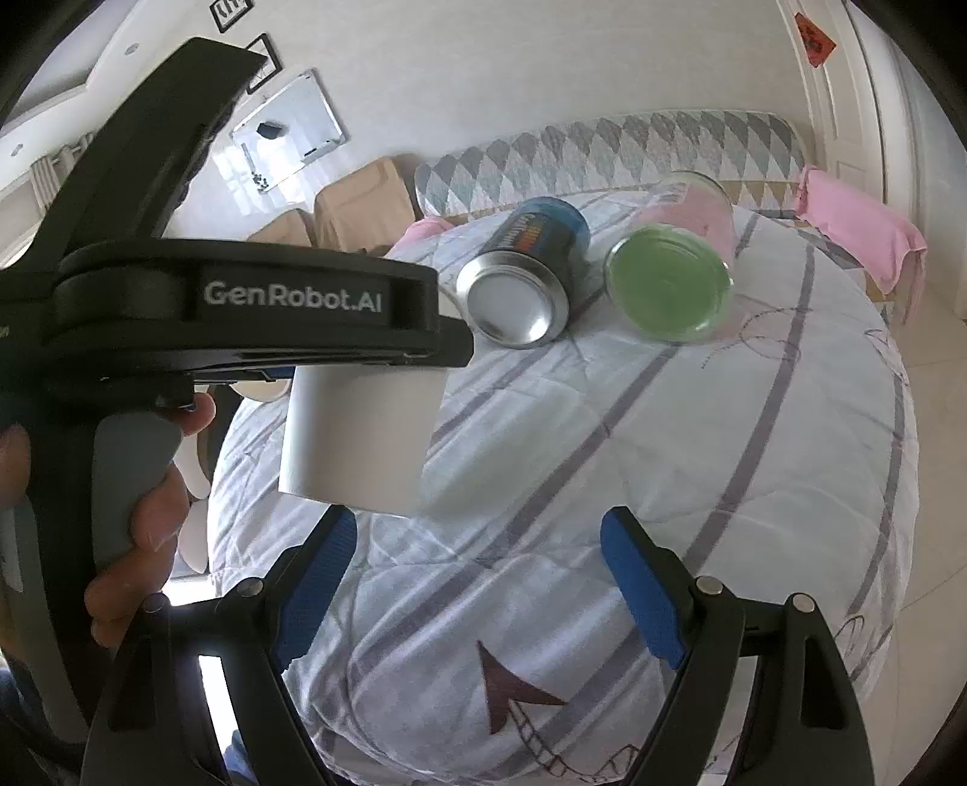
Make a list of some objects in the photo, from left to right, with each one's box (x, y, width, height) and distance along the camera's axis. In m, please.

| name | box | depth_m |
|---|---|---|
| brown chair | [315, 157, 101, 98] | 1.356 |
| pink cloth | [389, 216, 65, 39] | 1.150 |
| patterned sofa | [415, 110, 391, 111] | 0.886 |
| metal beverage can | [456, 197, 134, 152] | 0.182 |
| clear glass jar | [605, 172, 132, 170] | 0.144 |

